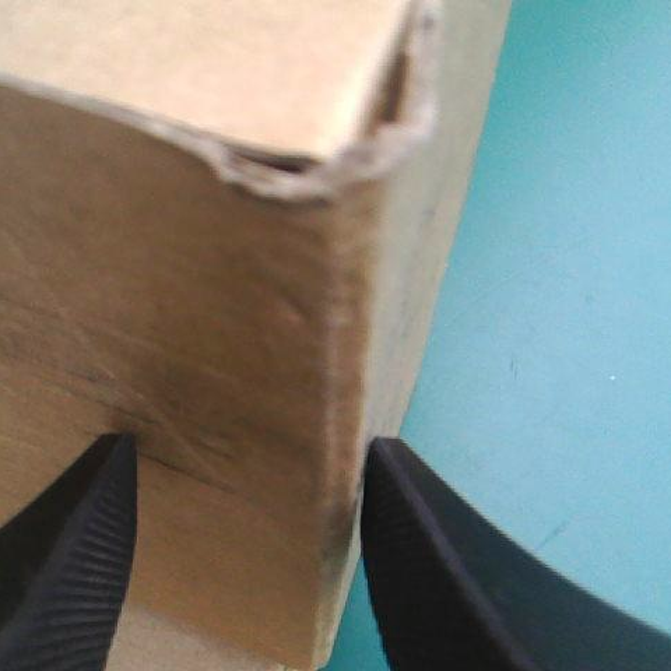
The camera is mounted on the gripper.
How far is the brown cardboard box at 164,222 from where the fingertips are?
approx. 6 cm
